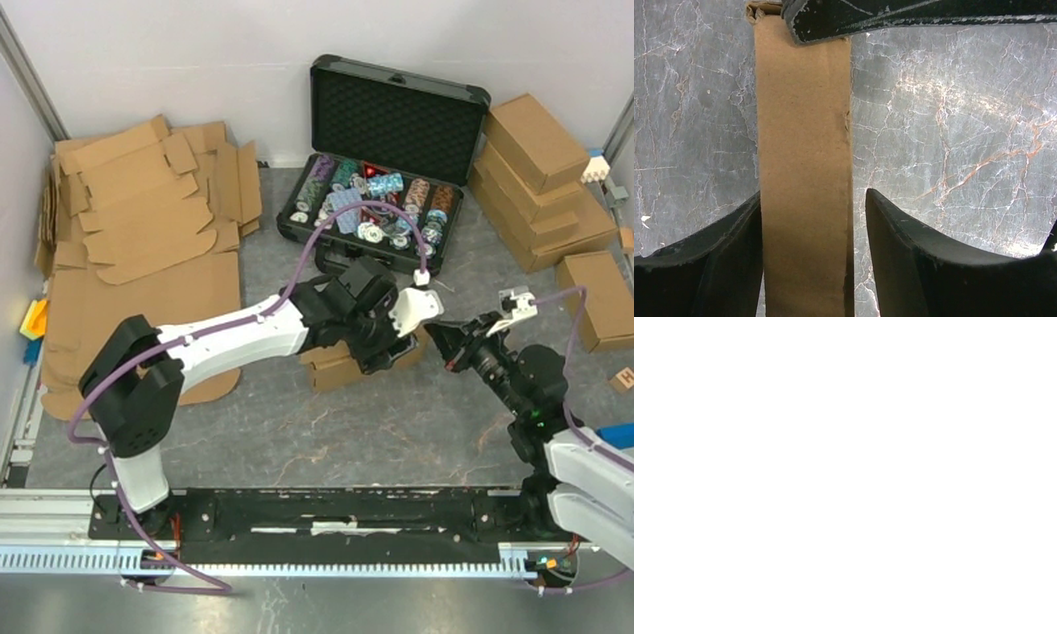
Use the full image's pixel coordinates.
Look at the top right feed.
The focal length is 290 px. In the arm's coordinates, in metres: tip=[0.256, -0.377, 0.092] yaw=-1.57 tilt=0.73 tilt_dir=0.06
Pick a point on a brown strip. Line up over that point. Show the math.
Brown strip: pixel (804, 132)
Spot straight below the gripper: (817, 195)
Gap right in the image ≈ -0.001 m
Gap up in the image ≈ 0.035 m
Image right, in the arm's axes = (cos(yaw), sin(yaw)) = (cos(-1.57), sin(-1.57)) = (0.001, -1.000)
Image up, in the arm's axes = (-sin(yaw), cos(yaw)) = (1.000, 0.001)
Move = gap right · image right + gap up · image up = -0.001 · (0.001, -1.000) + 0.035 · (1.000, 0.001) = (0.035, 0.001) m
New position = tip + move = (0.256, -0.377) + (0.035, 0.001) = (0.291, -0.376) m
Distance to move = √(0.035² + 0.001²) = 0.035 m
Lined up already (within 0.02 m)? 0.035 ≥ 0.02, so no
